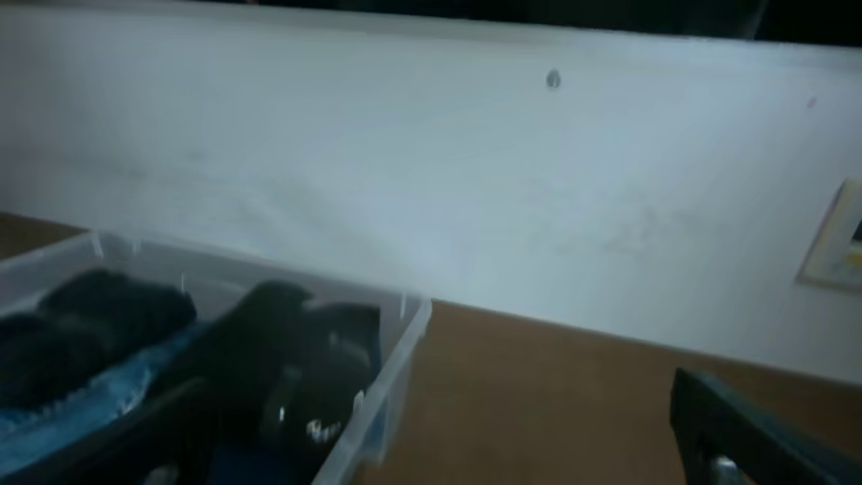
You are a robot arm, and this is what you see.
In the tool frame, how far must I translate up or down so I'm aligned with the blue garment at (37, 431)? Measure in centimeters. down: 15 centimeters
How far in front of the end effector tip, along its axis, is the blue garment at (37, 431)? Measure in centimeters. 12 centimeters
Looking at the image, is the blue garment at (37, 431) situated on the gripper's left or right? left
